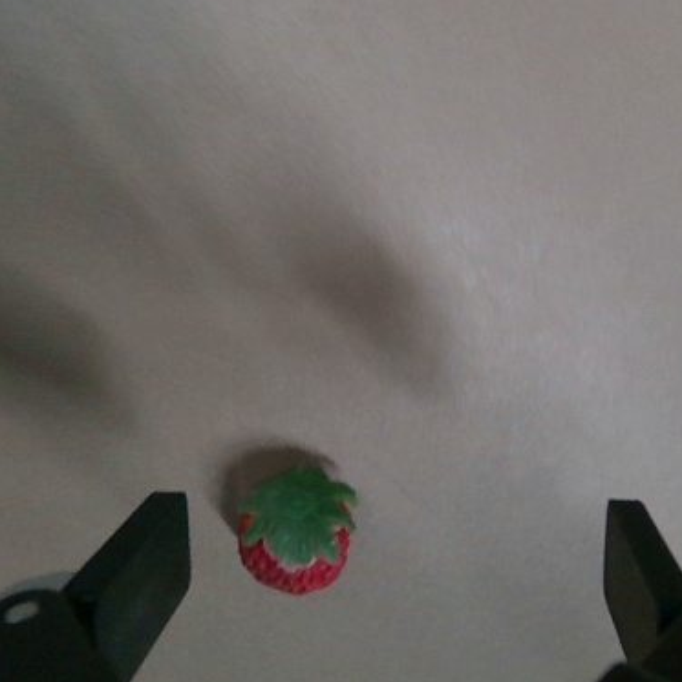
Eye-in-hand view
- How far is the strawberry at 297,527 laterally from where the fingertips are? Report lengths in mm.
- 27 mm left
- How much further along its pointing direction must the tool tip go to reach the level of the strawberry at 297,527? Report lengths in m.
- roughly 0.019 m
